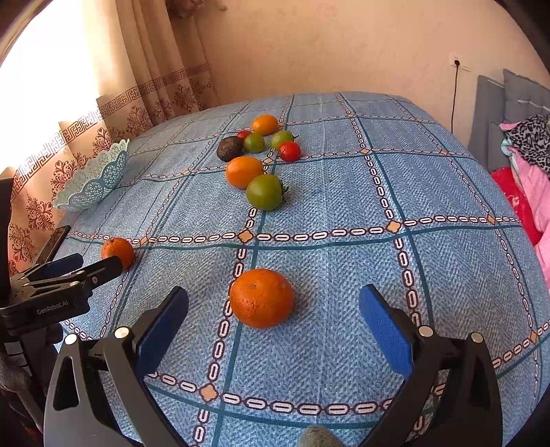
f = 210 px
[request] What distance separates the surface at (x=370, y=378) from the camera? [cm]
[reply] It's 8.8 cm away.
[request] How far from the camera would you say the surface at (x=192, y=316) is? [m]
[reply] It's roughly 0.140 m from the lens.
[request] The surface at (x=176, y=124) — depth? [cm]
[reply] It's about 50.6 cm away.
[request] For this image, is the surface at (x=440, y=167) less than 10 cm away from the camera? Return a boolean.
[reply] False
